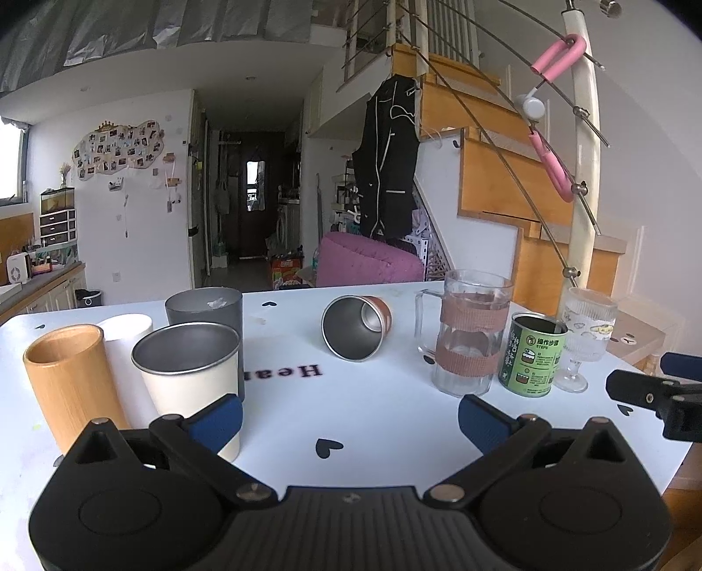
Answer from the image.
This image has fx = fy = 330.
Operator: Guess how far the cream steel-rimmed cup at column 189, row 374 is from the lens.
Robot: 0.182 m.
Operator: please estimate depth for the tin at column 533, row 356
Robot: 0.325 m.
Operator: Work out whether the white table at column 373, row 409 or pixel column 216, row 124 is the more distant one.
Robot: Pixel column 216, row 124.
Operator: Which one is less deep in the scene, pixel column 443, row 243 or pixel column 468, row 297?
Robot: Pixel column 468, row 297.
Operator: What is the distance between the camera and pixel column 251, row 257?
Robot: 4.532 m.
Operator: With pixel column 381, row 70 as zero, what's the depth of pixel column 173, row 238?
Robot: 1.376 m.
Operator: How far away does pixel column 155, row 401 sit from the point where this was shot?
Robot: 0.193 m.
